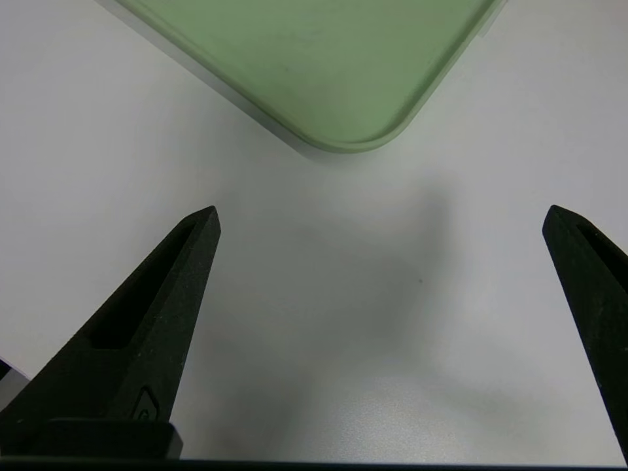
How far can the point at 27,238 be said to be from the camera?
17.9cm

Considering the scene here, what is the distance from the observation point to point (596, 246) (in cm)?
9.4

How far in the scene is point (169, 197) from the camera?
0.187 metres

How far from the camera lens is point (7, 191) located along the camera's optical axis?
18.2 centimetres

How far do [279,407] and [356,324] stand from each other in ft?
0.153

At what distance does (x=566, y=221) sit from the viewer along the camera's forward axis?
0.103 m

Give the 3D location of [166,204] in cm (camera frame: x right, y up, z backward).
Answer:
(-6.3, 1.3, -18.6)

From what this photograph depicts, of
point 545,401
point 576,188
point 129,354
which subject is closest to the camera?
point 129,354

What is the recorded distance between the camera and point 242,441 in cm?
17.1

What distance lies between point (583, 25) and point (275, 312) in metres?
0.229

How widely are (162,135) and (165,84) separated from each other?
0.082 ft

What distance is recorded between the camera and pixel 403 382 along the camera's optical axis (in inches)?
7.11

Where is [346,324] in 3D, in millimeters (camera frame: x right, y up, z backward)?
(14, -38, -183)

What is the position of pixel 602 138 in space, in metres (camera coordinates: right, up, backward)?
(0.153, 0.051, -0.213)

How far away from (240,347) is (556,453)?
14.7 cm

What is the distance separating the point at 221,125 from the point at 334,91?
55 mm

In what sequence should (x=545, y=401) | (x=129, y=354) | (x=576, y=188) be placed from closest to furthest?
1. (x=129, y=354)
2. (x=545, y=401)
3. (x=576, y=188)

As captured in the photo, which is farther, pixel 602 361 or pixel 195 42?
pixel 195 42

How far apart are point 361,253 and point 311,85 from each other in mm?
82

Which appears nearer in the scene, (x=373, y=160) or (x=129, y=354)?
(x=129, y=354)

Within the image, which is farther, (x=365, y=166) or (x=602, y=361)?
(x=365, y=166)

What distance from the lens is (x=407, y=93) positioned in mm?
204

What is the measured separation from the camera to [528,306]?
0.630 feet
